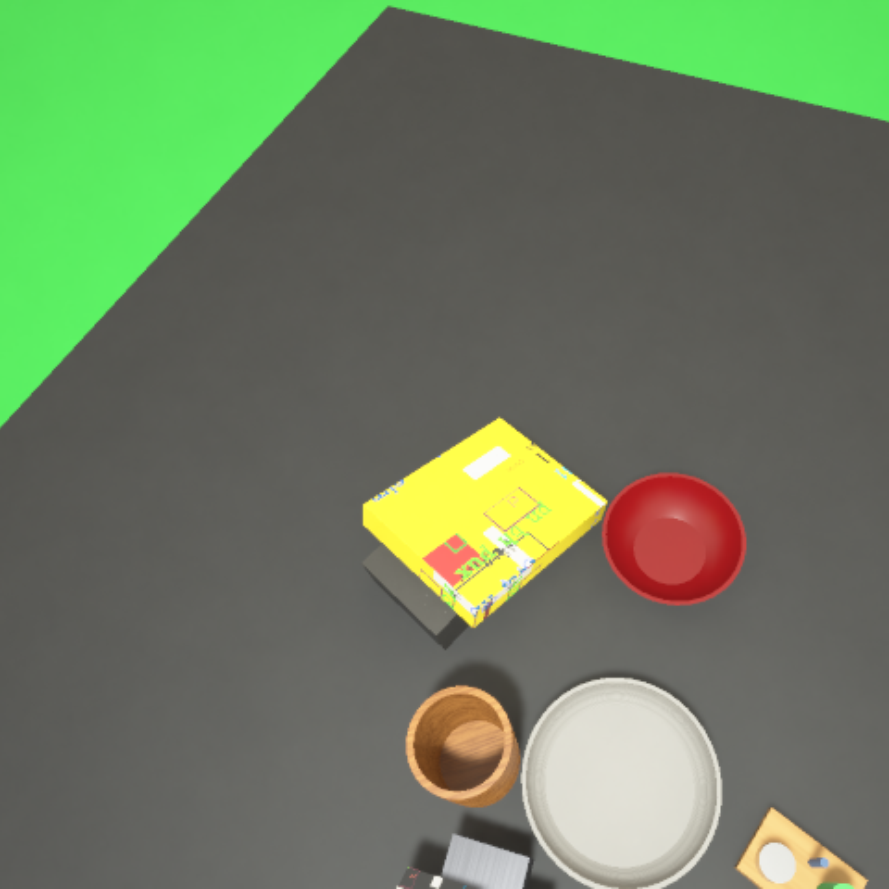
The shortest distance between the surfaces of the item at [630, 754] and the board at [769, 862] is 1.0 inches.
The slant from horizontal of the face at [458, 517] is 20°.
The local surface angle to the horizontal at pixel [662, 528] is 1°.
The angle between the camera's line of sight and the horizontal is 59°.
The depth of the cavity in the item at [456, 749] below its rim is 3.6 inches.
